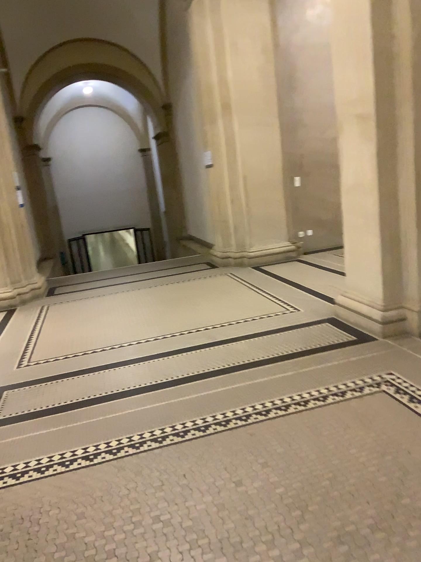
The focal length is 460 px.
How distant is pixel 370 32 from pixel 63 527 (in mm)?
3572

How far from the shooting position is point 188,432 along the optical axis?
2623 millimetres

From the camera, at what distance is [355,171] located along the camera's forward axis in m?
3.72

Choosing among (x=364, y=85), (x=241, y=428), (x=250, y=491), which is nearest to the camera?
(x=250, y=491)

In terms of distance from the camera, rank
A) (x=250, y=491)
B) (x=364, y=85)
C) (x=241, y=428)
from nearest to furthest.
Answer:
1. (x=250, y=491)
2. (x=241, y=428)
3. (x=364, y=85)

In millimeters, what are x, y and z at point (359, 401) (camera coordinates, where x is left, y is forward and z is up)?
(-884, 2734, -747)

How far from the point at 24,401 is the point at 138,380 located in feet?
2.64

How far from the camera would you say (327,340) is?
3.72m

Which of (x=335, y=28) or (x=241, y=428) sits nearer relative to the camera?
(x=241, y=428)

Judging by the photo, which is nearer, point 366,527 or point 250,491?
point 366,527

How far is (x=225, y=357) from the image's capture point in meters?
3.67

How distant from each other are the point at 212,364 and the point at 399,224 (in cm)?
178

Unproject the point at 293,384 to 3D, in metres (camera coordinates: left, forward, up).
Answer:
(-0.56, 3.06, -0.72)

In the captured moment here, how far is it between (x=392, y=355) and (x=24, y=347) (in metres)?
3.25

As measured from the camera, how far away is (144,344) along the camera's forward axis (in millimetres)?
4188

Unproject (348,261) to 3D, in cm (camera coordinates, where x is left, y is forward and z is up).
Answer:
(-122, 406, 12)

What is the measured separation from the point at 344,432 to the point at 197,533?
98 cm

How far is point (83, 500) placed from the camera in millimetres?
2148

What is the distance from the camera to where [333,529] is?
1801mm

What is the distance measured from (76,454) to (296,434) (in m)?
1.19

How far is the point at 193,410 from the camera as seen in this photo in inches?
113

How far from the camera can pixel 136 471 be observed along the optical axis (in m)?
2.31
